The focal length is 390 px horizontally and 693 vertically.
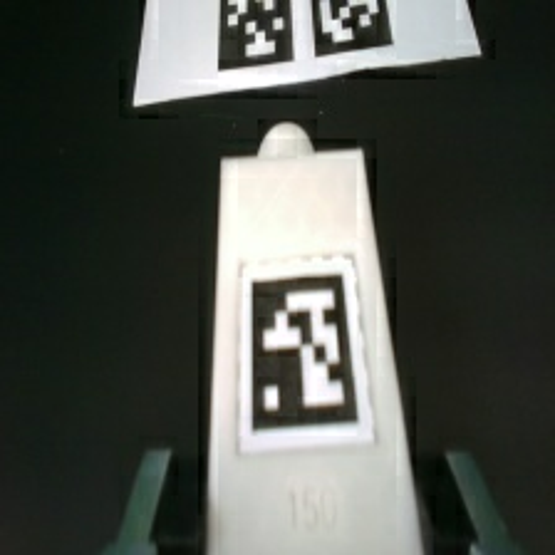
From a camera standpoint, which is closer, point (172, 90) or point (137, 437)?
point (137, 437)

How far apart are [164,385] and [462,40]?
203 millimetres

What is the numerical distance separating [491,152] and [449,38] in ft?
0.176

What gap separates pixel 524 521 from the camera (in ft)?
0.496

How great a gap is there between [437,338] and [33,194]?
0.716 ft

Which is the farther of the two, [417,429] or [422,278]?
[422,278]

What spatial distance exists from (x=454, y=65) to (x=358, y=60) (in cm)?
5.6

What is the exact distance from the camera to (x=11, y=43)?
0.266 meters

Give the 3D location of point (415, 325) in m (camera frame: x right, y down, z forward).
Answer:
(0.061, 0.014, 0.180)

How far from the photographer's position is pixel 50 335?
0.191m

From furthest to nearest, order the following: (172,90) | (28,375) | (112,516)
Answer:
1. (172,90)
2. (28,375)
3. (112,516)

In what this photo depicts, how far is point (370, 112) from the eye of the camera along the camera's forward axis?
0.733 ft

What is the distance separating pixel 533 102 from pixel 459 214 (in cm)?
6.5

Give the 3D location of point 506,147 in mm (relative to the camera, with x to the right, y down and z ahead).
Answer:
(120, -38, 209)

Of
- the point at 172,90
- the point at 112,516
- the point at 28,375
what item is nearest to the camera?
the point at 112,516

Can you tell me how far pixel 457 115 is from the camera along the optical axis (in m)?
0.218

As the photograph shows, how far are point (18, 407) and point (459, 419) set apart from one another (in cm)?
19.6

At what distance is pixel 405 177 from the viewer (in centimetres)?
20.7

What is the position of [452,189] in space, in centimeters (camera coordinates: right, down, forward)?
(8.8, -2.4, 20.2)

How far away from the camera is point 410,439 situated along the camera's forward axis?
0.536 feet

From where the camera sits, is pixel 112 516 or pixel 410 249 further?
pixel 410 249

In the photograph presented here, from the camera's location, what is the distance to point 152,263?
0.200 m

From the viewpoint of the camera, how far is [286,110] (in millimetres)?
228
